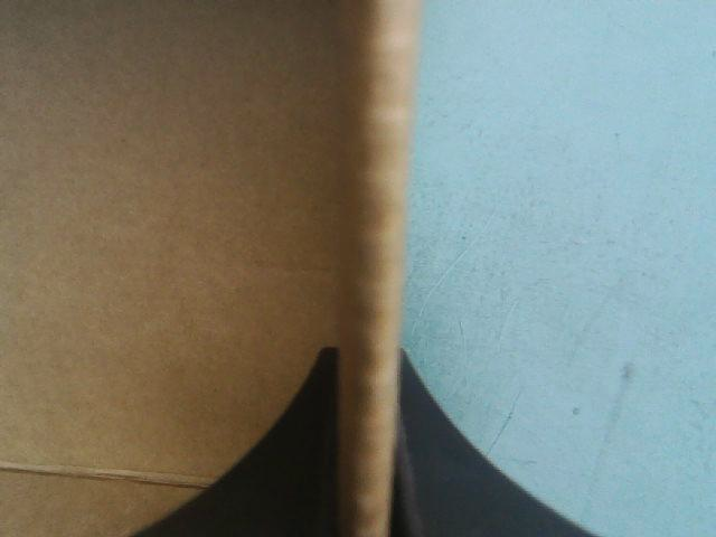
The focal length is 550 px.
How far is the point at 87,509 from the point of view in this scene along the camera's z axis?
19.2cm

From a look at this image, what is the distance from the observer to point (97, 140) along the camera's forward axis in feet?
0.53

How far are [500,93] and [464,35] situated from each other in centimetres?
4.8

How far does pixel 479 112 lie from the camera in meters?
0.36

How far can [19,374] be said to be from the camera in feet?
0.60

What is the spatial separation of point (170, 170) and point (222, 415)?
0.276 feet

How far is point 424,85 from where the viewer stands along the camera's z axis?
0.37 metres

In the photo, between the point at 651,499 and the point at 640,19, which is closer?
the point at 651,499

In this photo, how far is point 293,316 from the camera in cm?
17.7

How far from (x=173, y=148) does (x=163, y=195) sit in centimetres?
1.5

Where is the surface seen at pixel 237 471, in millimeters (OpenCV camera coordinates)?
(-16, 30, 73)

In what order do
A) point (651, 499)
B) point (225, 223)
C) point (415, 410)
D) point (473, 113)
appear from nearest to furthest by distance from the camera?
point (415, 410) < point (225, 223) < point (651, 499) < point (473, 113)

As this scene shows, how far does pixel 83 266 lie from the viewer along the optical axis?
0.565 ft

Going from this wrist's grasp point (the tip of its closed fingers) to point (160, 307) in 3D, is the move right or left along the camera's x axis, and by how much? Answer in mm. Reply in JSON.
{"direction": "left", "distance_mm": 63}

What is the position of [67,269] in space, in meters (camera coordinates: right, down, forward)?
(-0.089, 0.008, 0.172)

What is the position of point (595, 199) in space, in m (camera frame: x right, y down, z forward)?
(0.147, -0.026, 0.343)

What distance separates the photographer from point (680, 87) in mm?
357

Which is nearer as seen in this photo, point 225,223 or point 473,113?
point 225,223

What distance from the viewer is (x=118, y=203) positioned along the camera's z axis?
0.17m

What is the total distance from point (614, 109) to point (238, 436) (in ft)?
1.00

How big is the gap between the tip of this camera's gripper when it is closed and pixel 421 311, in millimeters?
213

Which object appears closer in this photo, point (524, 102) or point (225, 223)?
point (225, 223)

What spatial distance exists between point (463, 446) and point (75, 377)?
0.15 metres

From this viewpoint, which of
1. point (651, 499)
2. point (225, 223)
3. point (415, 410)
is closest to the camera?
point (415, 410)

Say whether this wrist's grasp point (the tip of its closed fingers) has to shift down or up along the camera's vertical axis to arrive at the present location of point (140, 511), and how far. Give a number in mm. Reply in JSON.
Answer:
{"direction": "down", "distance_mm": 61}

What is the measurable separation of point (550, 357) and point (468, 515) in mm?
280

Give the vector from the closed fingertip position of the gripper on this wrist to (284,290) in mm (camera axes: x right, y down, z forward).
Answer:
(-24, -17, 52)
